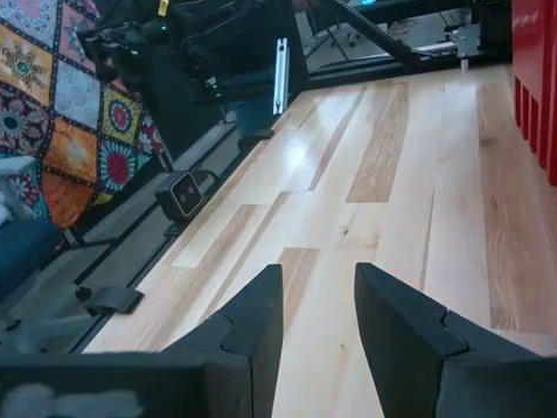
The distance between the lens and the spot at pixel (285, 401) is 245 millimeters.
In this image, the depth of the spot at pixel (44, 77) is roughly 1950 millimeters.
The estimated depth of the spot at pixel (516, 202) from the camera is 336 millimeters.
